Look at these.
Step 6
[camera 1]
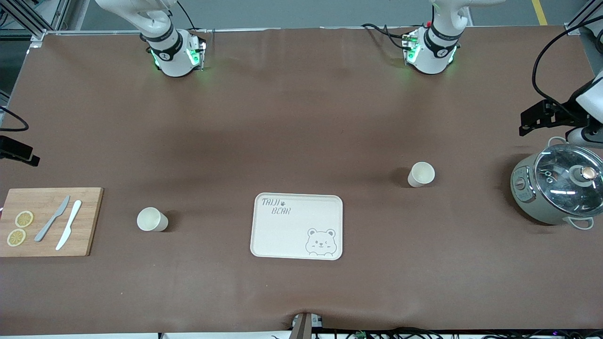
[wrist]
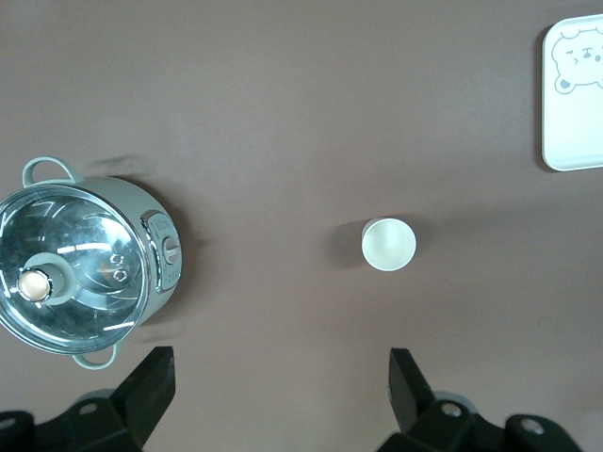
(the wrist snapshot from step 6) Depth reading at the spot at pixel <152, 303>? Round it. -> 53 centimeters.
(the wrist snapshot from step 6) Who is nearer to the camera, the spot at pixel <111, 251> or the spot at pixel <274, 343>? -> The spot at pixel <111, 251>.
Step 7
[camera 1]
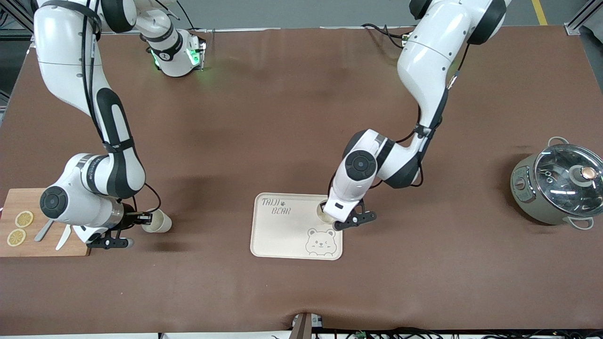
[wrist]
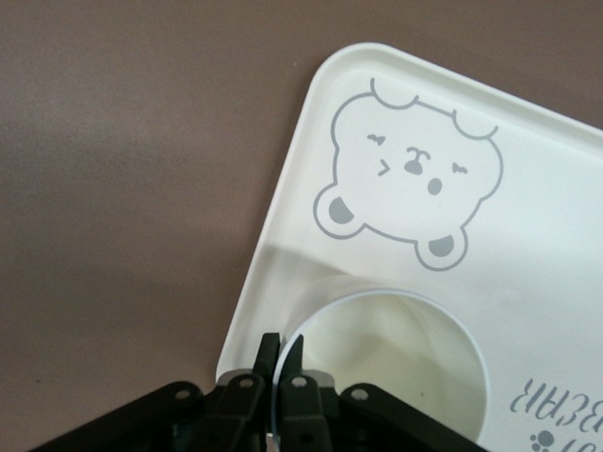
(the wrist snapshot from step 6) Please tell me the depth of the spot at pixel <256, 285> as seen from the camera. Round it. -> 63 centimeters.
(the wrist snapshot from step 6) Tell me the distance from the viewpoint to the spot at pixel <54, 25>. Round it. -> 57 centimeters.
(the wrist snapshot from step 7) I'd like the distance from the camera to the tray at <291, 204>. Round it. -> 20 centimeters.
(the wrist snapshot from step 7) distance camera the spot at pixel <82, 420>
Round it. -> 21 centimeters.
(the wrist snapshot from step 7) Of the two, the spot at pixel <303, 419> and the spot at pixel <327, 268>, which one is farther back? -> The spot at pixel <327, 268>.
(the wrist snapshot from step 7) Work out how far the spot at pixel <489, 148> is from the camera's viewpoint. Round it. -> 21 centimeters.
